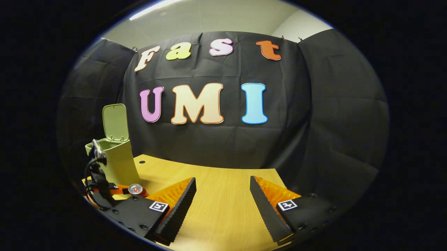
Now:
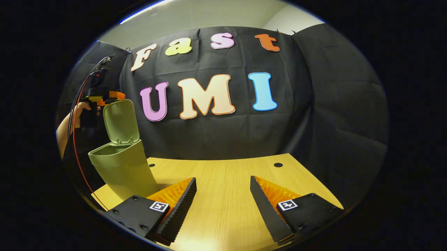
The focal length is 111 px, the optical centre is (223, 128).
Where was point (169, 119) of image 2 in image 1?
[162, 122]
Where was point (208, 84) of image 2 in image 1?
[200, 92]
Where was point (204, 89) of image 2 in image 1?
[196, 97]
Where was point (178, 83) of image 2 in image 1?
[173, 89]
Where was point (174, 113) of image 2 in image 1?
[167, 117]
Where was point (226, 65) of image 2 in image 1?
[221, 73]
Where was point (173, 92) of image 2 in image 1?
[168, 97]
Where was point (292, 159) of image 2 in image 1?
[276, 175]
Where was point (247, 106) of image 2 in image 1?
[236, 117]
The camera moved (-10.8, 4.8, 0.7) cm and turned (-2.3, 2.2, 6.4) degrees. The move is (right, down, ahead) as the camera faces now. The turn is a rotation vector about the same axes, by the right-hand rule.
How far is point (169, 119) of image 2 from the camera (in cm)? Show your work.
Same point in image 1: (162, 122)
Lens distortion: too large to triangulate
Estimated depth: about 70.1 cm
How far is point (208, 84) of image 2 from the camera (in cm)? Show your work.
Same point in image 1: (200, 92)
Lens distortion: too large to triangulate
Estimated depth: about 66.3 cm
